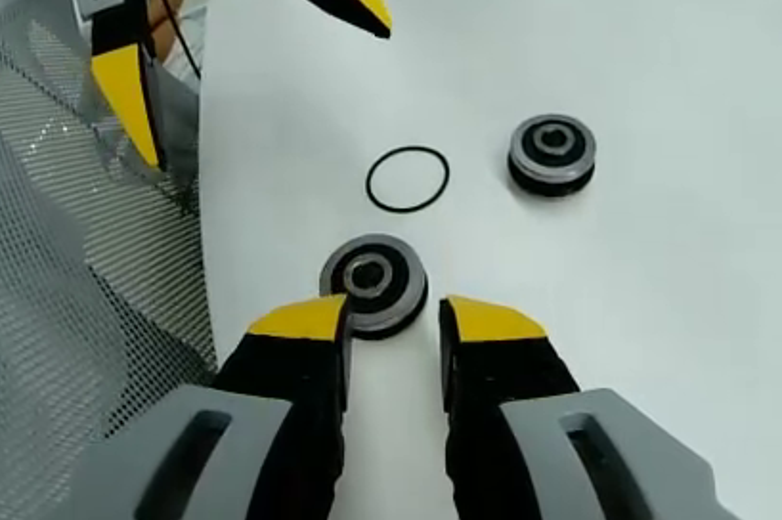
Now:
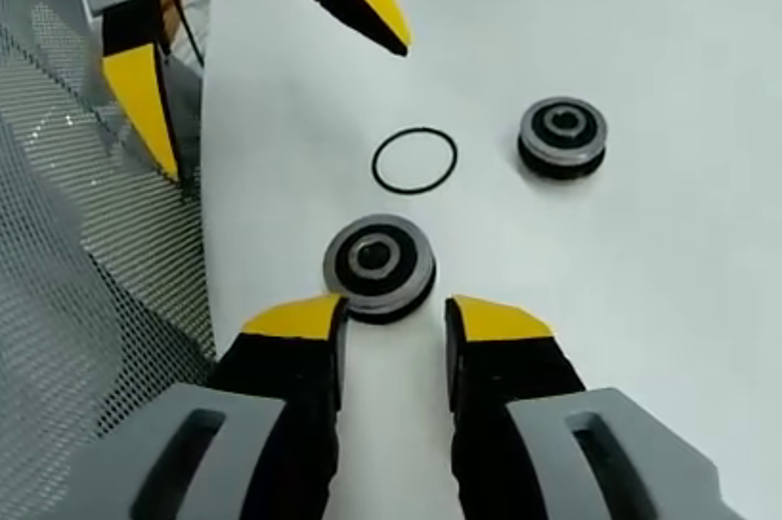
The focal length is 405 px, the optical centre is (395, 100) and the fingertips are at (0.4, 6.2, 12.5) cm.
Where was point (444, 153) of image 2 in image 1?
[436, 172]
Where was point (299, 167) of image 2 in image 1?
[293, 180]
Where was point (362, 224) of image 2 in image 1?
[356, 243]
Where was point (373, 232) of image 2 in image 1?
[367, 251]
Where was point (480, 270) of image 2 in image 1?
[472, 286]
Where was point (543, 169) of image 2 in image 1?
[533, 186]
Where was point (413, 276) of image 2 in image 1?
[406, 293]
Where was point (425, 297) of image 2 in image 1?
[418, 313]
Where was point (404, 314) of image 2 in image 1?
[398, 330]
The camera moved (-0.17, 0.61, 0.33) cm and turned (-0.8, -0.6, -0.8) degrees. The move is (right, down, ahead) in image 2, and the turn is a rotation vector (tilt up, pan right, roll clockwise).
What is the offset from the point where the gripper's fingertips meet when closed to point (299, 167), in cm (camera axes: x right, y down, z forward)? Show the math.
In image 1: (293, 180)
Lens distortion: small
Corrected for the turn = (293, 180) rotated by (0.8, 0.6, 0.8) degrees = (297, 173)
Shift in y = 173 - 167 = 6 px, too small to triangulate
Depth ~ 21.3 cm
Right of the camera ~ -5.2 cm
Down from the camera ~ 3.6 cm
From the fingertips = (right, down, depth) - fingertips = (-5.2, 3.6, 21.3) - (0.4, 6.2, 12.5) = (-5.6, -2.6, 8.8) cm
Is that point where the fingertips would close? no
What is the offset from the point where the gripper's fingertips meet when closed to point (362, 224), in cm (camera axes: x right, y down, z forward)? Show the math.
In image 1: (356, 243)
Lens distortion: too large to triangulate
Depth ~ 15.7 cm
Right of the camera ~ -1.3 cm
Down from the camera ~ 5.0 cm
From the fingertips = (right, down, depth) - fingertips = (-1.3, 5.0, 15.7) - (0.4, 6.2, 12.5) = (-1.7, -1.2, 3.2) cm
Is that point where the fingertips would close? no
